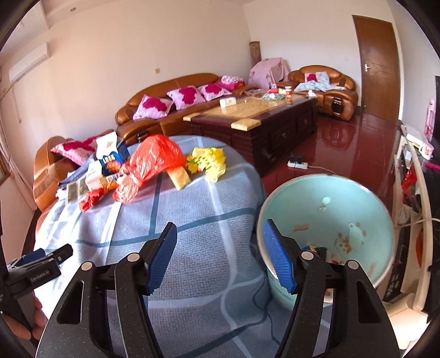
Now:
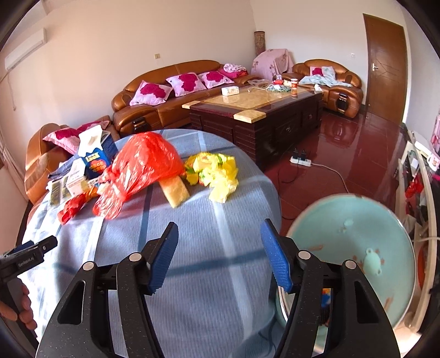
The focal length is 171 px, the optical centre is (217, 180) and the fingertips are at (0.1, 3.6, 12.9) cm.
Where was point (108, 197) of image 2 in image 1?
[126, 185]
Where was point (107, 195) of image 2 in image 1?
[125, 183]
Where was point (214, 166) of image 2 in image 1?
[206, 153]
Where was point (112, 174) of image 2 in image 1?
[129, 167]
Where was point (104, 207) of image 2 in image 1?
[122, 193]
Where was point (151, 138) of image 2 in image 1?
[160, 138]
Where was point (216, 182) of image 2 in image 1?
[209, 166]
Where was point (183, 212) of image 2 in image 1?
[186, 192]
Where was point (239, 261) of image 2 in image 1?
[226, 216]
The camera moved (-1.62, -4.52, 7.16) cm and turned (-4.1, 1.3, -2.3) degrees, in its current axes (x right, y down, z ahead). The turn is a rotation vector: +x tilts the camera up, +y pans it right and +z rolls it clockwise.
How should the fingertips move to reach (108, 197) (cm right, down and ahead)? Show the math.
Match in image 1: (126, 185)
Lens distortion: too large to triangulate
Estimated depth ~ 21.8 cm
Right of the camera ~ -16.4 cm
Down from the camera ~ 2.6 cm
From the fingertips = (right, down, depth) - fingertips = (-16.4, 2.6, 21.8) - (0.1, 3.6, 12.9) = (-16.5, -1.0, 8.9) cm
Between the fingers? no
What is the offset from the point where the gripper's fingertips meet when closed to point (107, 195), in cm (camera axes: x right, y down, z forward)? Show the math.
Match in image 1: (125, 183)
Lens distortion: too large to triangulate
Estimated depth ~ 22.0 cm
Right of the camera ~ -16.8 cm
Down from the camera ~ 2.2 cm
From the fingertips = (right, down, depth) - fingertips = (-16.8, 2.2, 22.0) - (0.1, 3.6, 12.9) = (-16.9, -1.4, 9.1) cm
Between the fingers? no
